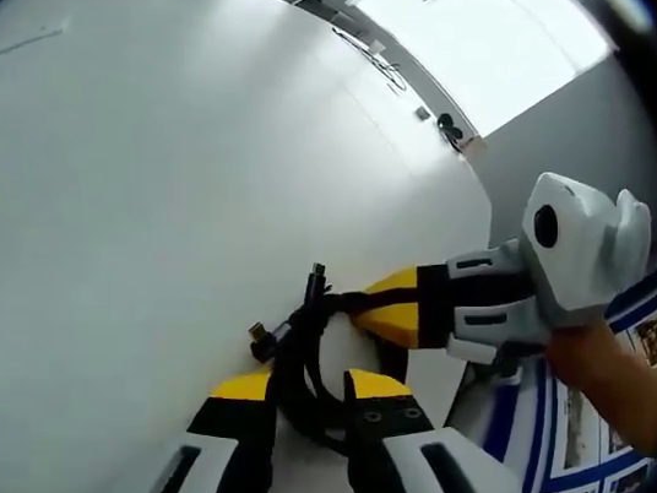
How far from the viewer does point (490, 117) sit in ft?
4.757

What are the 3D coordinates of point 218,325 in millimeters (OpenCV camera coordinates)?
(-54, 39, 116)

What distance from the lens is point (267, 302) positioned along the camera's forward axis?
0.140 meters

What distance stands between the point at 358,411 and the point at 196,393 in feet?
0.246

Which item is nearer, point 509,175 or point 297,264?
point 297,264

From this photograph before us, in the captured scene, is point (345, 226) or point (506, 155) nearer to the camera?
point (345, 226)

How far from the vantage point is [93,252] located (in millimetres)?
85

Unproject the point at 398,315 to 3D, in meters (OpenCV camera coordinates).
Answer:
(0.044, 0.042, 0.153)

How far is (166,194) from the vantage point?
12.4cm

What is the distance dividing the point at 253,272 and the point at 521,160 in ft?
6.543

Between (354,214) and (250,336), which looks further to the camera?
(354,214)

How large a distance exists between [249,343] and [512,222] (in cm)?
205.0

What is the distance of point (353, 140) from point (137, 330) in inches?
12.05

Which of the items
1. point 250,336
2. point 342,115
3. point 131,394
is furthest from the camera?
point 342,115

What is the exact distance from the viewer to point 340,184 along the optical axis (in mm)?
241

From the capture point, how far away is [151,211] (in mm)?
115

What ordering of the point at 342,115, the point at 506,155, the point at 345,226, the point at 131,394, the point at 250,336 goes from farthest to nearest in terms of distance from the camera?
the point at 506,155 > the point at 342,115 > the point at 345,226 > the point at 250,336 > the point at 131,394

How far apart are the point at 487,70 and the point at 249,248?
2167 millimetres

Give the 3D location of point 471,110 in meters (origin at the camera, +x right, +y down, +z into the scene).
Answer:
(1.077, -1.016, 1.526)

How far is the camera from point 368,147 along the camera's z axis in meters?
0.330

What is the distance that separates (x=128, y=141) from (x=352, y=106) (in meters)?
0.350

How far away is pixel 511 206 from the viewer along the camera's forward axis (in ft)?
5.077

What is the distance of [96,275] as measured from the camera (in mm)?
83
